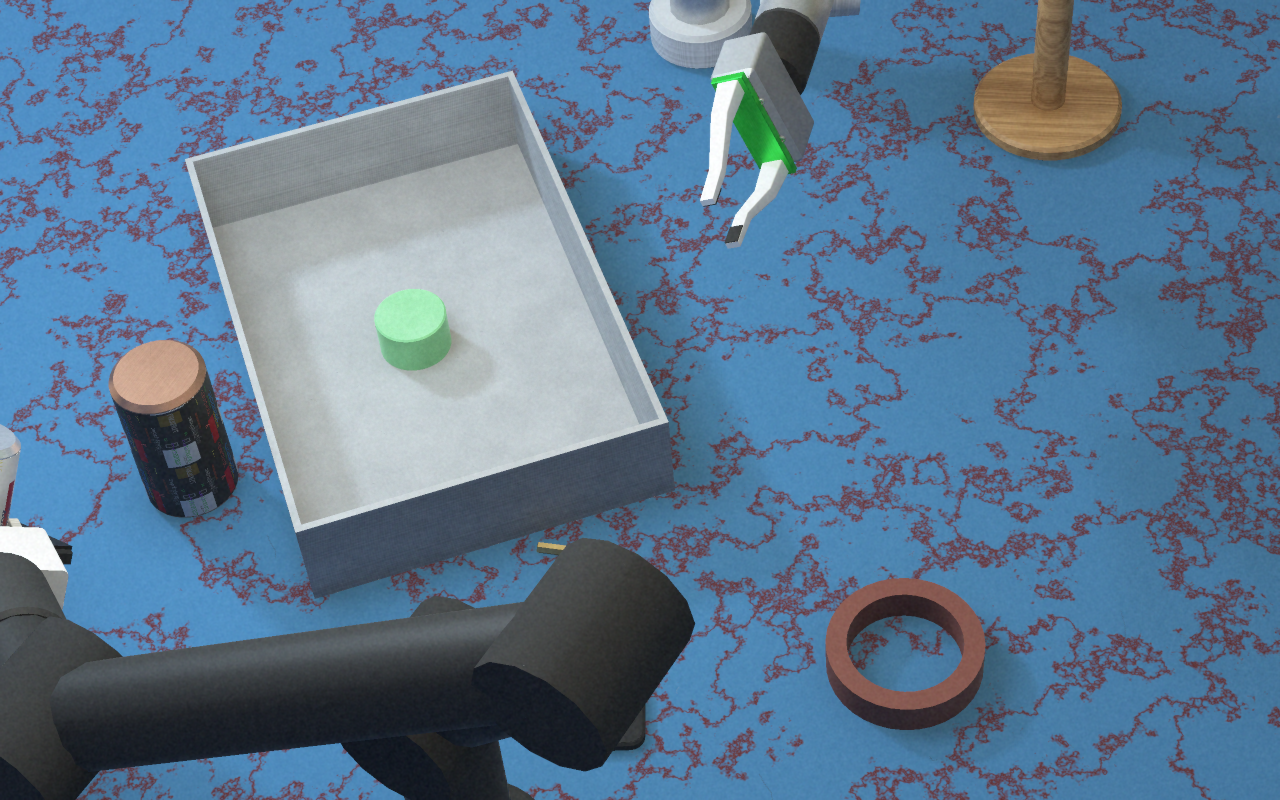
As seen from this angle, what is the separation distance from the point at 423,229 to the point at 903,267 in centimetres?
37.1

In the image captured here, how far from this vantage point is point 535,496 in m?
1.637

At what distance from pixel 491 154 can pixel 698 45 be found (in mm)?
191

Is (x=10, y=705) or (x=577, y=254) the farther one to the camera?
(x=577, y=254)

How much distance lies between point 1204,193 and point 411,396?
0.622 metres

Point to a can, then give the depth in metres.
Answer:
(174, 427), 1.618 metres

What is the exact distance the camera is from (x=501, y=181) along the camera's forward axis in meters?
1.889

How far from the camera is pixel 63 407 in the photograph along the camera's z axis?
5.808 feet

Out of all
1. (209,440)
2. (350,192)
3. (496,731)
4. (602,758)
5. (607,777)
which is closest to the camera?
(602,758)

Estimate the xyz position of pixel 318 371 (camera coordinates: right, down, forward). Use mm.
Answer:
(-237, -21, 1772)

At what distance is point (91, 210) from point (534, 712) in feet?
2.855

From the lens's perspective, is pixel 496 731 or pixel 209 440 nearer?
pixel 496 731

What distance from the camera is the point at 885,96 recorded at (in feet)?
6.319

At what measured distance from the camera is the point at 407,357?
175.4cm

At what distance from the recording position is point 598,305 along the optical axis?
1.745 meters

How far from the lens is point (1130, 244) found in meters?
1.804

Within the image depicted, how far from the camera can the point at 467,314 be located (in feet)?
5.903

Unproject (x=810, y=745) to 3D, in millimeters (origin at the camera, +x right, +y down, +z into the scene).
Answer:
(109, 221, 1540)
